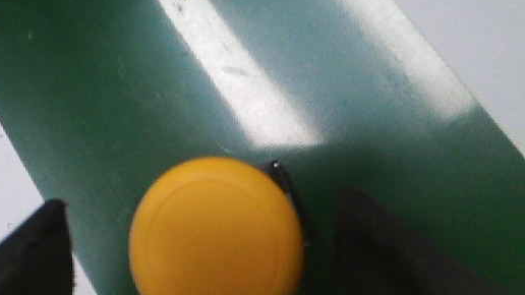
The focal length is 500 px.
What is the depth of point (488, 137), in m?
0.17
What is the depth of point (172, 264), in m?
0.12
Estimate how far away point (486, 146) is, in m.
0.17
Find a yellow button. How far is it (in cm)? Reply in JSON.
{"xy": [216, 240], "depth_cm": 11.5}
